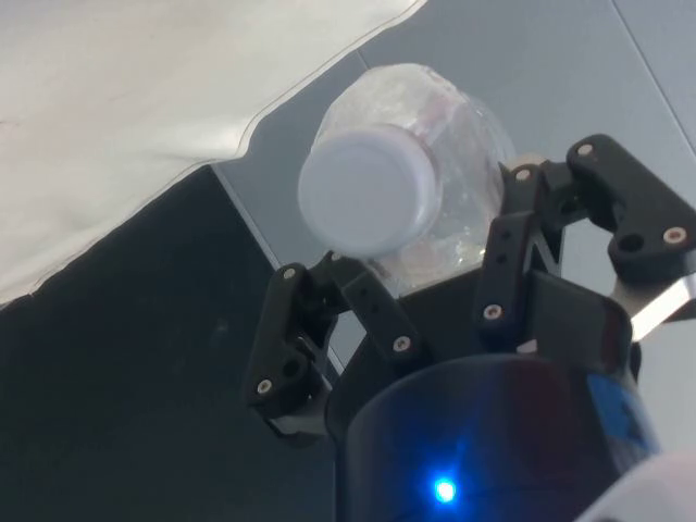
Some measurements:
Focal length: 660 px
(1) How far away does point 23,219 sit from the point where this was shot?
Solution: About 50.1 cm
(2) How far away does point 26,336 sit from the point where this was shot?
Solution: About 89.8 cm
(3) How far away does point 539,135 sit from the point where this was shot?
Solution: About 113.3 cm
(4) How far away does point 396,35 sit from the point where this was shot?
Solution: About 114.7 cm
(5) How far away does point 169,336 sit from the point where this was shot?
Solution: About 109.0 cm
